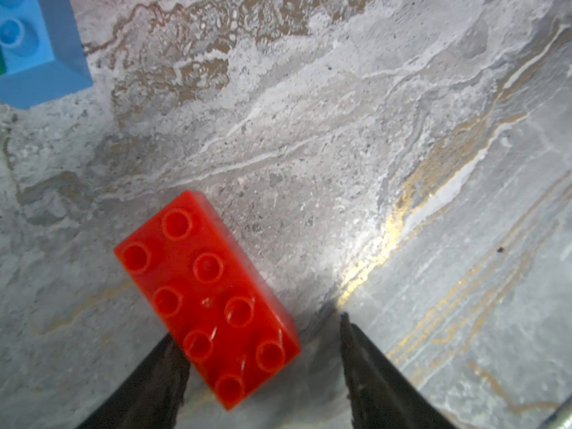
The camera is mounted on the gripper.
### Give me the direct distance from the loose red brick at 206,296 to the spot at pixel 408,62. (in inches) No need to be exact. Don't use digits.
Five inches.

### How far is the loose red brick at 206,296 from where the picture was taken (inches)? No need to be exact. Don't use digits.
Three inches.

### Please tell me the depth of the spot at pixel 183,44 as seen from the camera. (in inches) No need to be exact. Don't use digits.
Four inches.

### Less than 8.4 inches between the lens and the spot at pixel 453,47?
Yes.

